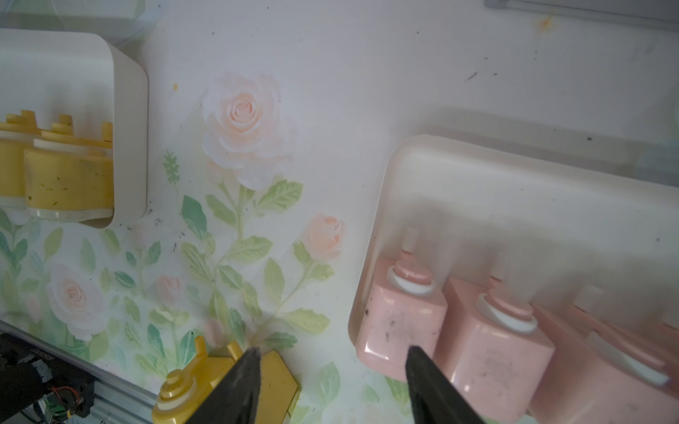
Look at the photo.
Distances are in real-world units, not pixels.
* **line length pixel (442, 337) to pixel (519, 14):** 249 mm
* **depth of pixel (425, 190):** 223 mm
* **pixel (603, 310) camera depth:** 205 mm
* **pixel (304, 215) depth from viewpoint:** 256 mm
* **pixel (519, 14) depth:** 191 mm
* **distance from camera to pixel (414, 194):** 226 mm
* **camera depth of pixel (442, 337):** 188 mm
